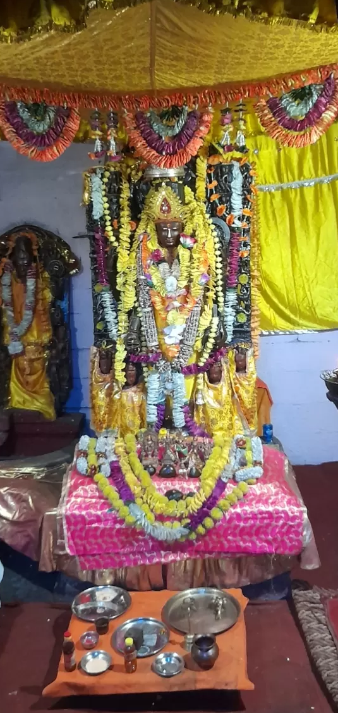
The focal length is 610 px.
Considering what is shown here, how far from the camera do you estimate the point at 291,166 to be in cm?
501

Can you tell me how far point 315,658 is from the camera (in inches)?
126

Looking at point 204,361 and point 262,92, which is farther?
point 204,361

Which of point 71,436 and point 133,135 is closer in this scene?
point 133,135

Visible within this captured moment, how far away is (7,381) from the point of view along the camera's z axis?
5.01 metres

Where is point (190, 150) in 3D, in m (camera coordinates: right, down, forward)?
(0.13, -1.21, 3.51)

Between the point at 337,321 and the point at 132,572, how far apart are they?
280 cm

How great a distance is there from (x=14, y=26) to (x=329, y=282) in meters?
4.13

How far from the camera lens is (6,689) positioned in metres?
3.11

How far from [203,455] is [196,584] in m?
0.78

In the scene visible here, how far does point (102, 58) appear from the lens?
8.15ft

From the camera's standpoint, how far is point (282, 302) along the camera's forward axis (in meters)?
5.25

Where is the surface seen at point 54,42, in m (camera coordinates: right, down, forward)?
(-0.42, -1.15, 2.18)

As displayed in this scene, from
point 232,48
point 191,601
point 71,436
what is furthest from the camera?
point 71,436

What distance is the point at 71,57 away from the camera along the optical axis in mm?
2449

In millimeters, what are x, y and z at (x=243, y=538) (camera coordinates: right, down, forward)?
(429, 1044, 3543)

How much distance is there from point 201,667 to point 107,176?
9.94 ft

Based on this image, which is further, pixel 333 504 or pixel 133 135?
pixel 333 504

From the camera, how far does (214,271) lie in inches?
165

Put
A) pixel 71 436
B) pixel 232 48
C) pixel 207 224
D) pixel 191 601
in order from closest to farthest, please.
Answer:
pixel 232 48 → pixel 191 601 → pixel 207 224 → pixel 71 436

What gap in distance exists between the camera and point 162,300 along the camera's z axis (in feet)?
13.7

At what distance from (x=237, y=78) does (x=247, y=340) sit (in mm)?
2030

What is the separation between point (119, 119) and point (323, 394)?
2990mm
